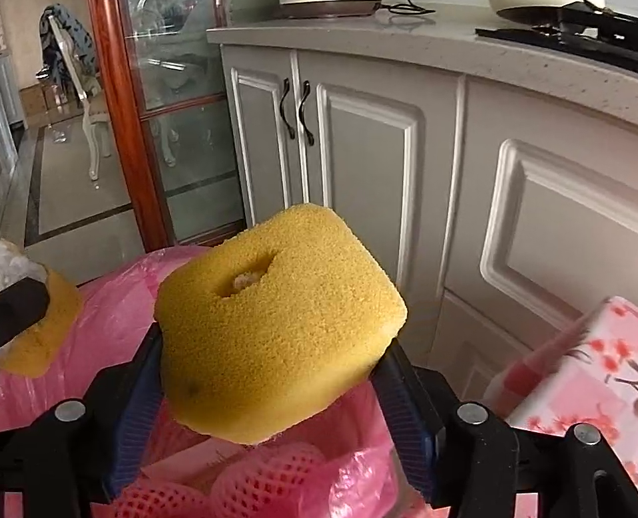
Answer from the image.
From the viewpoint, the surface at (151,57) is farther than the surface at (400,417) by approximately 94.0 cm.
The segment joining the surface at (151,57) and the surface at (26,47) has a length of 438.7 cm.
From the look of it, the surface at (55,54) is 179.2 cm from the camera.
The surface at (26,47) is at a depth of 354.8 cm.
The range from the camera to the surface at (298,293) is 10.7 cm.
